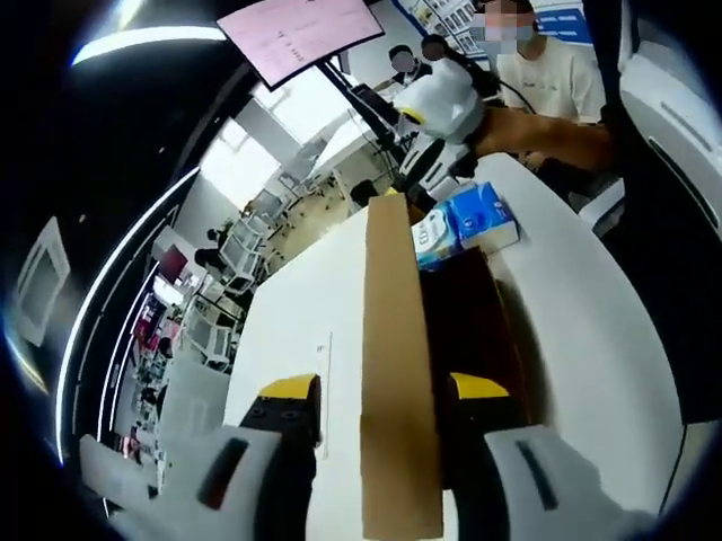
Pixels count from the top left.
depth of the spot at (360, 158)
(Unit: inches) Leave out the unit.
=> 91.2
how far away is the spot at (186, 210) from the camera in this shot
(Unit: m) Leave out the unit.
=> 4.178
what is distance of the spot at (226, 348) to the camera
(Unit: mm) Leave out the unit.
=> 2110
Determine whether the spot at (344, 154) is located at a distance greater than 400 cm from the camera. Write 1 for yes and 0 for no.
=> 0
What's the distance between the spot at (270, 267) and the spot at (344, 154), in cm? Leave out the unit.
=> 259.4
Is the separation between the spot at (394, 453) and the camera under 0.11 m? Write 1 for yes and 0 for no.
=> 1
